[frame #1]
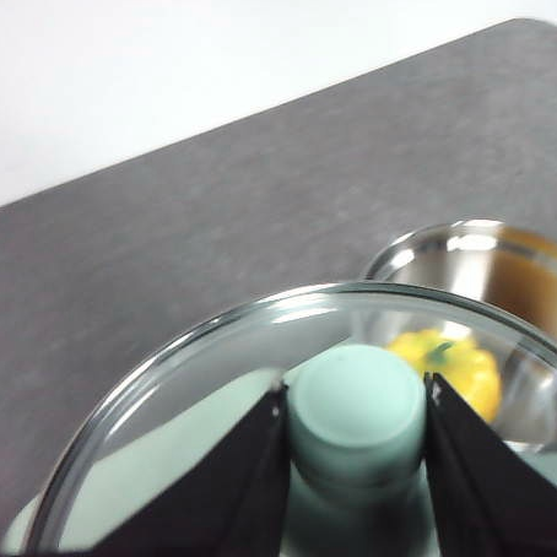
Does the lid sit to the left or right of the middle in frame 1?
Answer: left
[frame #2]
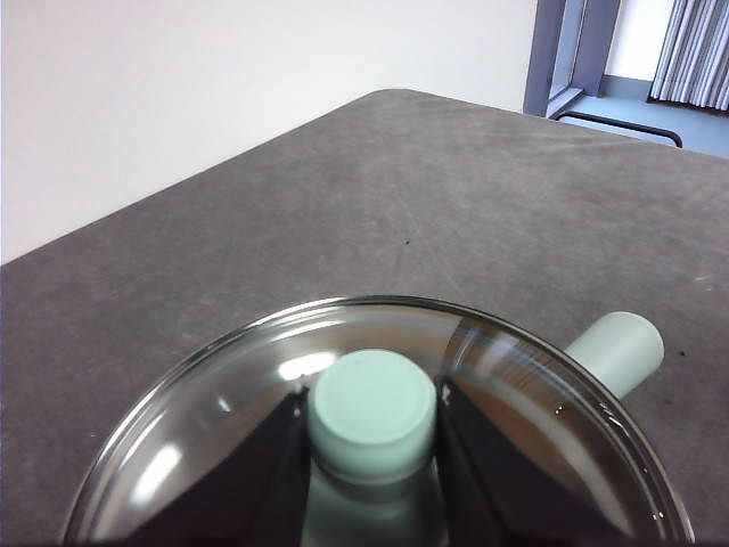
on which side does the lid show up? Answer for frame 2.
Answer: right
